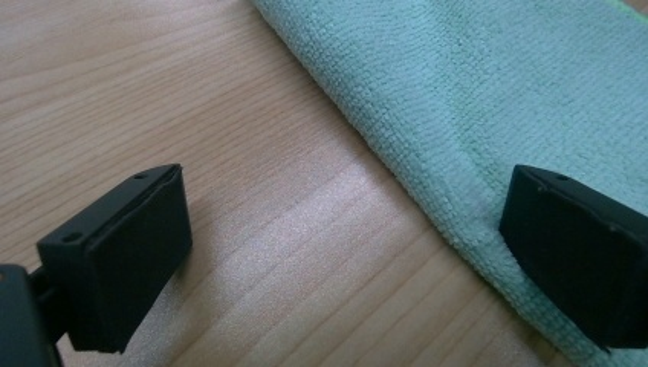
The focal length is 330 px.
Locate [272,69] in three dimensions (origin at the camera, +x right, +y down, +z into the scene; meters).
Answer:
(-0.019, -0.042, 0.122)

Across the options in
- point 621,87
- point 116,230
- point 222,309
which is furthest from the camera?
point 621,87

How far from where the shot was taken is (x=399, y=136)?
93 mm

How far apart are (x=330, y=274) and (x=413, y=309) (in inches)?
0.96

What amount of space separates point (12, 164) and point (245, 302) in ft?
0.285

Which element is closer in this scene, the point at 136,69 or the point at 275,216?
the point at 275,216

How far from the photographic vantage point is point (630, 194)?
9.5cm

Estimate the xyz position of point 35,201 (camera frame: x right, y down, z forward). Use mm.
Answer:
(-87, 5, 99)

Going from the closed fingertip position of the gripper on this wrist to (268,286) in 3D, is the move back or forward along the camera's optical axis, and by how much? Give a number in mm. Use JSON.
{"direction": "back", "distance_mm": 20}

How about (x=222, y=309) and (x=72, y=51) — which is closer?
(x=222, y=309)

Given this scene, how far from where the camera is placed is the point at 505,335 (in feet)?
0.289

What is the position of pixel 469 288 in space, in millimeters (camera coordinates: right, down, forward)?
(41, 29, 92)

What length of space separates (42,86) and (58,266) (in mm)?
96

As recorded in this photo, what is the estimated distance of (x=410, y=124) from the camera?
0.094 m

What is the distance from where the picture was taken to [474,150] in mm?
97

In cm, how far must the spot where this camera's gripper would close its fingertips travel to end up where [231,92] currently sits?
5.5

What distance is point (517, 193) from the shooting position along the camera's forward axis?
81 mm

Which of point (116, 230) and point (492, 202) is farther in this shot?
point (492, 202)

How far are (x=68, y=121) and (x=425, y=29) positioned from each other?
0.409 ft

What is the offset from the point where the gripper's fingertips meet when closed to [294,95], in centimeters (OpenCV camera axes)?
(-2.0, -3.3, 0.6)

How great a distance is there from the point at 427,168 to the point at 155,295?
73mm

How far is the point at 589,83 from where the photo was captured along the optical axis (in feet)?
0.362

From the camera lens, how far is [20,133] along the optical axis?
0.356 ft

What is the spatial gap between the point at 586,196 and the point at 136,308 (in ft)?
0.309

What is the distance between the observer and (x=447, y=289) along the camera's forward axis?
9.2 centimetres

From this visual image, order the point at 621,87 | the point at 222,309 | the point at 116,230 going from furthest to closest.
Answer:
the point at 621,87 → the point at 222,309 → the point at 116,230

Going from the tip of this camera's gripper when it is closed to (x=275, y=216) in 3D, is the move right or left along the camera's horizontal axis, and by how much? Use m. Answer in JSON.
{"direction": "left", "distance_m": 0.024}
